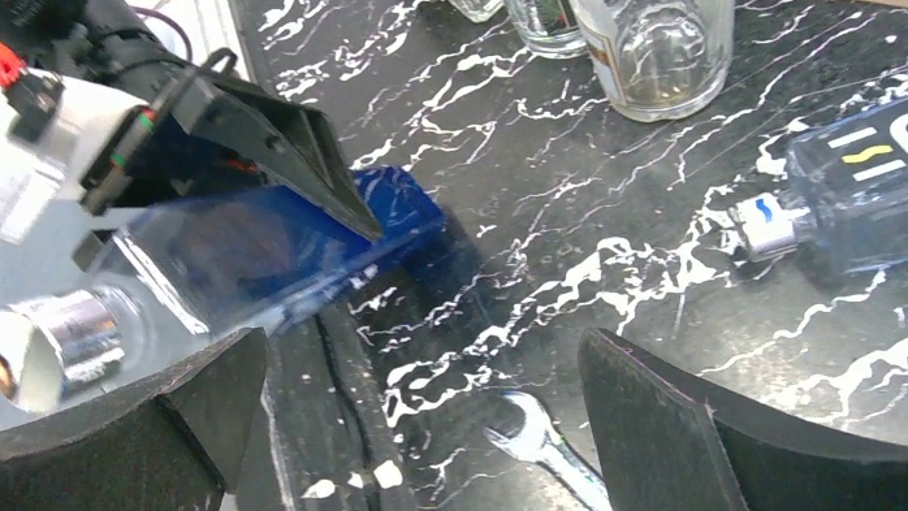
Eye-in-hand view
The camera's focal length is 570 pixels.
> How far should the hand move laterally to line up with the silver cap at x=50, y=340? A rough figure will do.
11 centimeters to the left
